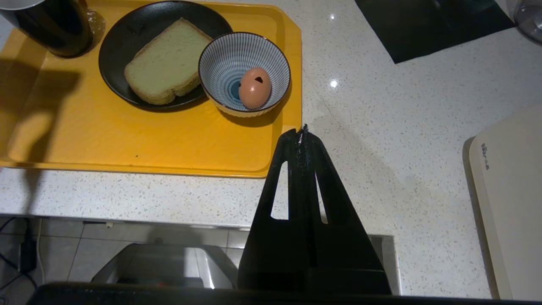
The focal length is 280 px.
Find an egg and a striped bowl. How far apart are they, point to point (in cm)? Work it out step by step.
Egg: at (255, 85), depth ≈ 33.8 cm
Striped bowl: at (241, 51), depth ≈ 36.4 cm
Difference across the image ≈ 5.5 cm
Depth difference = 36.4 − 33.8 = 2.6 cm
Distance = √(difference across the image² + depth difference²) = √(5.5² + 2.6²) = 6.1 cm
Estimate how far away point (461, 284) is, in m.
0.330
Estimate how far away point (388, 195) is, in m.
0.369
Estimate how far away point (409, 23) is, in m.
0.478
